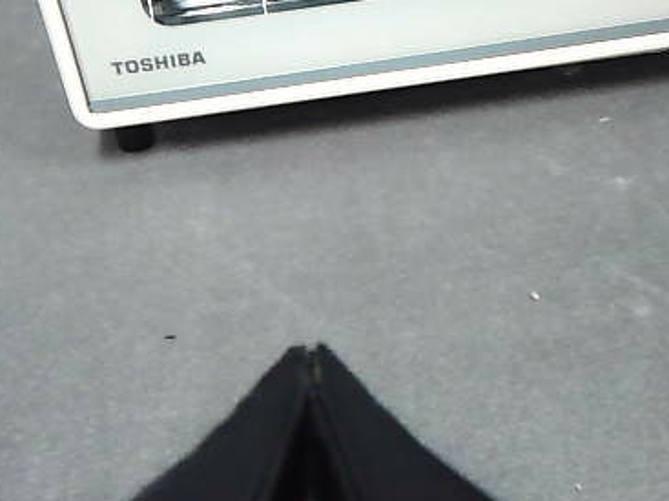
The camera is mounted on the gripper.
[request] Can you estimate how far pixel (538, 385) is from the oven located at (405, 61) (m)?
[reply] Approximately 0.177 m.
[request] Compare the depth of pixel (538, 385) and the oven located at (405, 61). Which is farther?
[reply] The oven located at (405, 61).
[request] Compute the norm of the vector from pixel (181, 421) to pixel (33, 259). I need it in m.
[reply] Straight line: 0.123 m.
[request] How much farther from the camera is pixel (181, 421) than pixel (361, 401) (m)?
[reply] Depth difference is 0.165 m.
